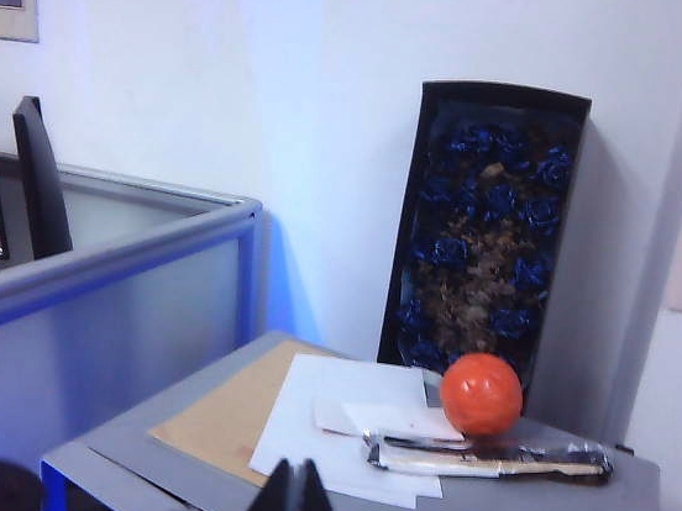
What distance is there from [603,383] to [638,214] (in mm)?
265

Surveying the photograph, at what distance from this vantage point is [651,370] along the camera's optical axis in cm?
64.5

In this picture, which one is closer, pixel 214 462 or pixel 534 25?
pixel 214 462

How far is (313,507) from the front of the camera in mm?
85

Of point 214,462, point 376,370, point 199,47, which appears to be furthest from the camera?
point 199,47

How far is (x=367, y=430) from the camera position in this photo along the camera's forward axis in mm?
528

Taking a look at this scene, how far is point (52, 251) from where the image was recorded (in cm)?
70.1

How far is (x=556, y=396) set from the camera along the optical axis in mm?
895

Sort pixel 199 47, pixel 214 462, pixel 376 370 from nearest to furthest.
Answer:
pixel 214 462 < pixel 376 370 < pixel 199 47

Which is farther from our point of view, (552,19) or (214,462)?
(552,19)

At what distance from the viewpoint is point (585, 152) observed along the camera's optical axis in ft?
2.605

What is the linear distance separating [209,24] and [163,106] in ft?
0.594

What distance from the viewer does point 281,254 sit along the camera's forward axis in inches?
40.72

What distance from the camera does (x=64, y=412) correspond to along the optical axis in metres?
0.676

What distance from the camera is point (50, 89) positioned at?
1172mm

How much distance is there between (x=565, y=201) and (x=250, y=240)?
0.505 meters

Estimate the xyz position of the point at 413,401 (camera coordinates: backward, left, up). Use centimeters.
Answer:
(-58.7, -7.5, -15.3)

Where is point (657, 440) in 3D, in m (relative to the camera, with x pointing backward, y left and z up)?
(-0.662, -0.373, -0.217)

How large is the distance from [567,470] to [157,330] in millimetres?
558

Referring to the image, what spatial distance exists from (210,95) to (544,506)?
84.3 centimetres

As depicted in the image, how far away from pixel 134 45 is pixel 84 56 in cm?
13.0

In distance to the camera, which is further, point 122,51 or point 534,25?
point 122,51

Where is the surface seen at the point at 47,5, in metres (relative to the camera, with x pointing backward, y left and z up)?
(-1.122, 0.583, 0.498)
